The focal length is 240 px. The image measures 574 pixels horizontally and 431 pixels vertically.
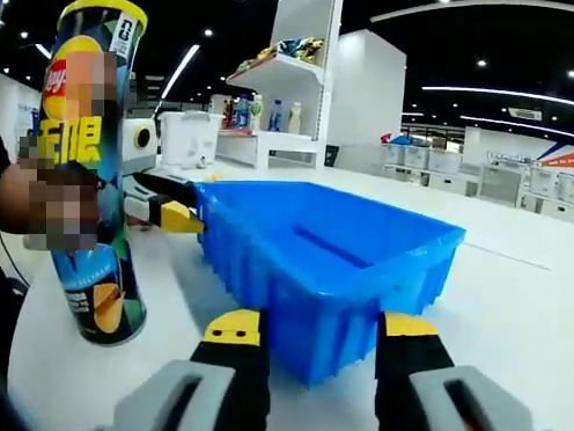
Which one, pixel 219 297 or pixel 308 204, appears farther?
pixel 308 204

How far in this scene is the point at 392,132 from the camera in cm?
316.8

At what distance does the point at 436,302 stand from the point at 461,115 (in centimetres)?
637.2

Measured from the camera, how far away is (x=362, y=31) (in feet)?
7.784

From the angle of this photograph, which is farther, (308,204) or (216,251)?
(308,204)

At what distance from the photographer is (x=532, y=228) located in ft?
1.257

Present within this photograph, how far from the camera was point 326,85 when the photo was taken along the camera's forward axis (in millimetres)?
1126

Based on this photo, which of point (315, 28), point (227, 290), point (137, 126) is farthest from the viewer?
point (315, 28)

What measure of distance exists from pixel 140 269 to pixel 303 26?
5.203 ft

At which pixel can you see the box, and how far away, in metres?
[316, 262], 0.256 metres

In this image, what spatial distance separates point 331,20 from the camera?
100.5 centimetres

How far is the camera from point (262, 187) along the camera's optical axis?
11.46 inches

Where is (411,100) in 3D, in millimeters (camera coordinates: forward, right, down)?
(4768, 2886, -2728)

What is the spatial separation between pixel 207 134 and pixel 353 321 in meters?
1.107

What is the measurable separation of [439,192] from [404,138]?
1954 millimetres

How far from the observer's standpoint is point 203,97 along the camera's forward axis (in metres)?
5.804

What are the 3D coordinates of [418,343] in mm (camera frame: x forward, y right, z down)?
(71, 45, 48)

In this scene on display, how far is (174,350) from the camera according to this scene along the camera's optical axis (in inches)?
5.29
